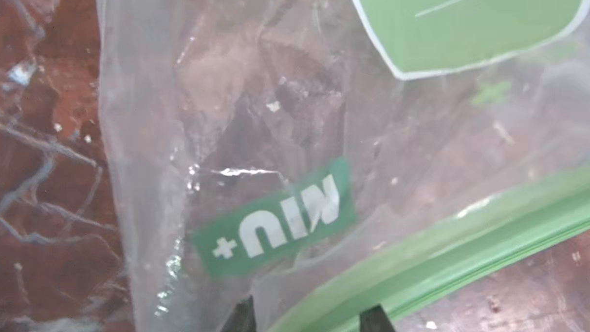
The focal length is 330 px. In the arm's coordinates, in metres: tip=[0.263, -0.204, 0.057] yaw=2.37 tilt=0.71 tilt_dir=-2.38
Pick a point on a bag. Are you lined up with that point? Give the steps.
Bag: pixel (311, 154)
Spot straight below the gripper: (305, 281)
Error right in the image ≈ 0.002 m
Error up in the image ≈ 0.051 m
Image right, in the arm's axes = (cos(yaw), sin(yaw)) = (cos(2.37), sin(2.37)) = (-0.717, 0.697)
Image up, in the arm's axes = (-sin(yaw), cos(yaw)) = (-0.697, -0.717)
Move = error right × image right + error up × image up = 0.002 × (-0.717, 0.697) + 0.051 × (-0.697, -0.717) = (-0.037, -0.035) m
Target = tip + move = (0.263, -0.204) + (-0.037, -0.035) = (0.226, -0.239) m
Length of the move = √((-0.037)² + (-0.035)²) = 0.051 m
Lined up (within 0.02 m)? 0.051 ≥ 0.02, so no
